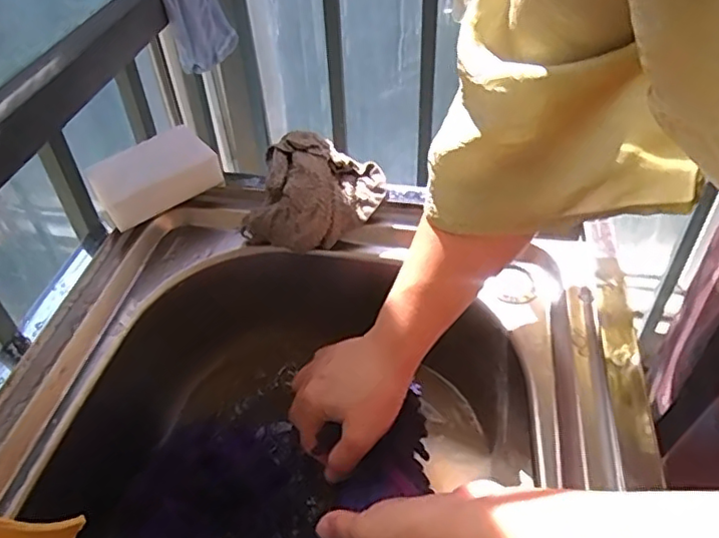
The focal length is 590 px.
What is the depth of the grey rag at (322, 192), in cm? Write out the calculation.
Opposite edges: (242, 234), (382, 170)
Real size ≈ 13.3 cm
Size in the image = √((382 - 242)² + (234 - 170)²) = 154 px
Distance = focal length × real size / size in the image = 590 × 13.3 / 154 = 51.0 cm
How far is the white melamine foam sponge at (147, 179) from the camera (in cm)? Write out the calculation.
Opposite edges: (94, 208), (212, 150)
Real size ≈ 11.9 cm
Size in the image = √((212 - 94)² + (208 - 150)²) = 131 px
Distance = focal length × real size / size in the image = 590 × 11.9 / 131 = 53.6 cm
